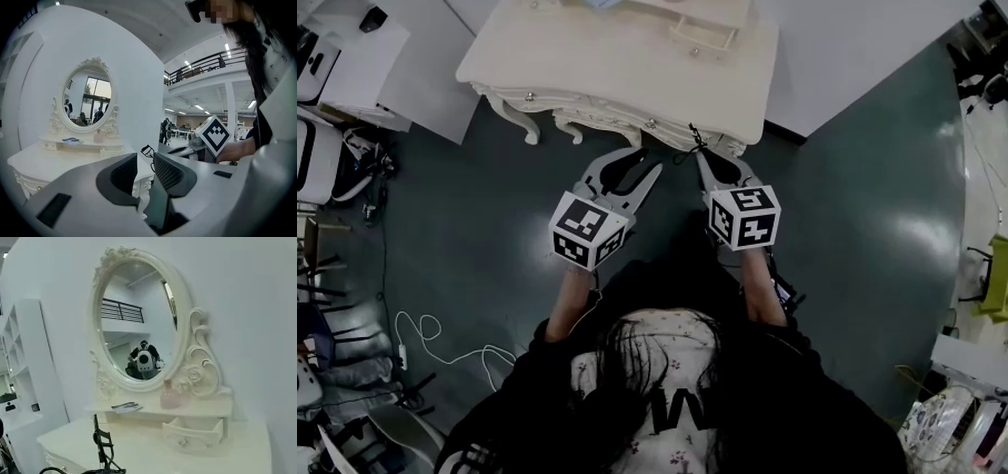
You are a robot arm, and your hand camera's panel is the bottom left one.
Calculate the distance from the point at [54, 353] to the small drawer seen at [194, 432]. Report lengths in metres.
Looks like 1.323 metres.
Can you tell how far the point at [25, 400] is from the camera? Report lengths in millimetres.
1419 millimetres or so.
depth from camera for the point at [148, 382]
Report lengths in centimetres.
It's 67.1 centimetres away.
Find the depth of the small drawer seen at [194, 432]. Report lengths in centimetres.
Looks like 36.8 centimetres.
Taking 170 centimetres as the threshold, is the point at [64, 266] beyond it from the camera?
Nope.
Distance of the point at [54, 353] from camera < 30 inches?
Nope.
